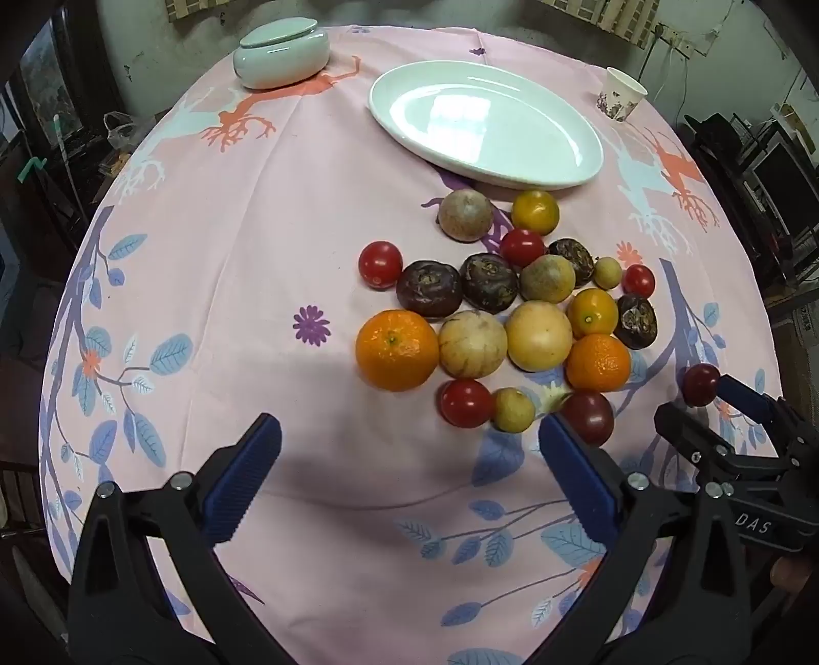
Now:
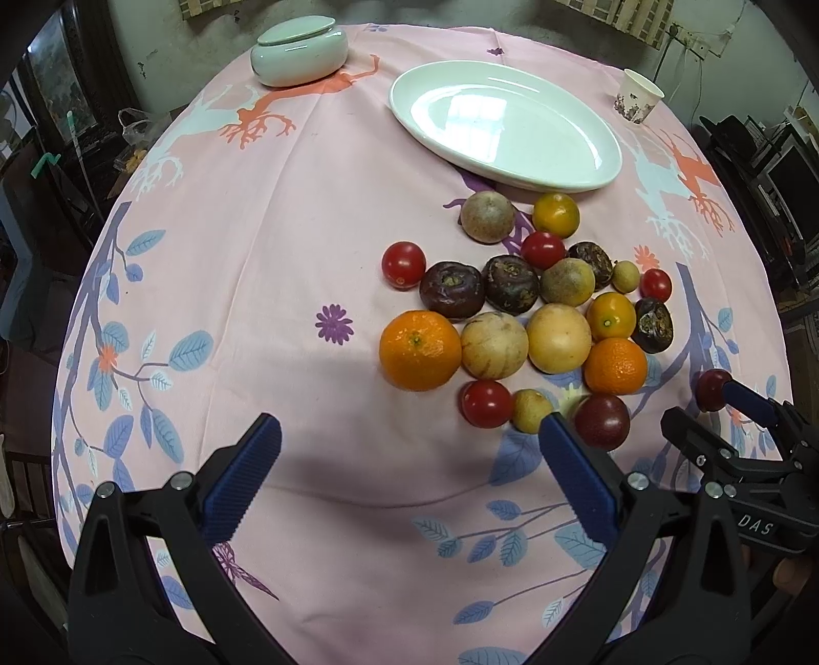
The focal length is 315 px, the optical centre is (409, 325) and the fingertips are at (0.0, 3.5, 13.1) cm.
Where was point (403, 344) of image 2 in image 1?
[379, 344]
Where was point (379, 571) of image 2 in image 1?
[364, 574]
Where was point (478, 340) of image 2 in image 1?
[455, 339]
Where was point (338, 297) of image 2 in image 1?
[315, 298]
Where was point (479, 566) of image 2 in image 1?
[464, 567]
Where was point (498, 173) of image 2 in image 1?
[477, 172]
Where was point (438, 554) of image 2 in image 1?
[422, 555]
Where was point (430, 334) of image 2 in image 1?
[405, 333]
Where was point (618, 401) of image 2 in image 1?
[601, 398]
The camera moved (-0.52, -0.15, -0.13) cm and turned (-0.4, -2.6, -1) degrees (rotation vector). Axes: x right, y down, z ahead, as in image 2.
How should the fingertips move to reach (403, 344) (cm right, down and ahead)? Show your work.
Same point in image 1: (379, 344)
Lens distortion: small
Without the rotation = (379, 344) rotated by (0.4, 2.6, 1) degrees = (393, 341)
Shift in x = 393 - 403 = -10 px
Pixels from centre = 393 - 409 = -16 px
Depth = (focal length * move right - pixels from centre * move ahead) / shift = (315 * (-0.52) - (-16) * (-0.13)) / (-10) = (-163.8 - 2.08) / (-10) = -165.88 / (-10) = 16.6 cm
Right of the camera = (x - centre x) * depth / focal length = (403 - 409) * 16.6 / 315 = -0.3 cm
Down from the camera = (y - centre y) * depth / focal length = (344 - 325) * 16.6 / 315 = 1.0 cm
Offset = (right, down, depth) - fingertips = (-0.3, 1.0, 16.6) - (0.0, 3.5, 13.1) = (-0.3, -2.5, 3.5) cm
Would the fingertips close on that exact spot? no
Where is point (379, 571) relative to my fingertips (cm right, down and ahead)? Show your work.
Same point in image 1: (364, 574)
Lens distortion: too large to triangulate
Depth ≈ 14.4 cm
Right of the camera ≈ -1.8 cm
Down from the camera ≈ 14.6 cm
Offset = (right, down, depth) - fingertips = (-1.8, 14.6, 14.4) - (0.0, 3.5, 13.1) = (-1.8, 11.1, 1.3) cm
Would the fingertips close on that exact spot? no
